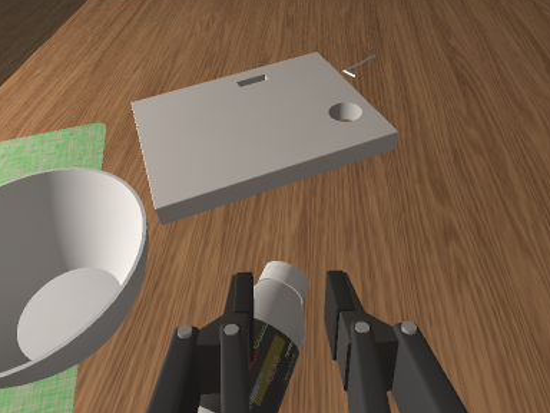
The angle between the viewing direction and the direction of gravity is 42 deg.
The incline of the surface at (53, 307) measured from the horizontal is 0 deg.
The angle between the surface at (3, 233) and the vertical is 26 deg.
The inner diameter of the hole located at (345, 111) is 3.1 centimeters.
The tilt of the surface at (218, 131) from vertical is 90 deg.
